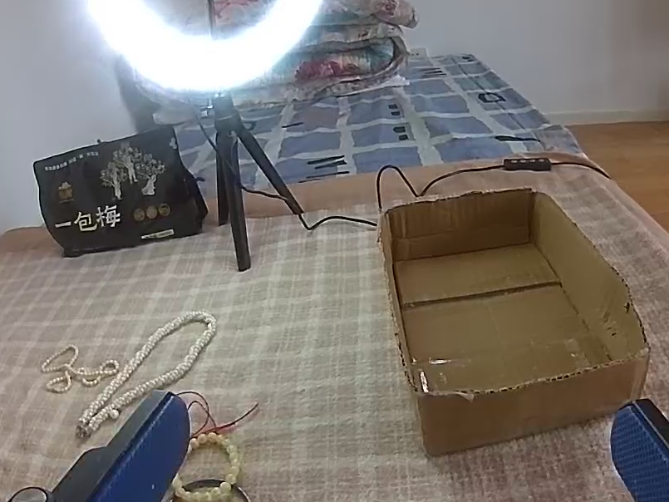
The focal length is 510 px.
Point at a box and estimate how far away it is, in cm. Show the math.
Position in the image: (518, 330)
Edge pixels: (397, 335), (625, 284)
Apparent span = √((625 - 397)² + (335 - 284)²) = 234 px
Physical span ≈ 19.4 cm
Depth = focal length × physical span / apparent span = 510 × 19.4 / 234 = 42.3 cm
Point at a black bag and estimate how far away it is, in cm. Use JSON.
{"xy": [107, 195], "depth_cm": 61.1}
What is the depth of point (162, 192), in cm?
62.0
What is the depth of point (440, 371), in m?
0.391
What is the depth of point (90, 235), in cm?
62.2
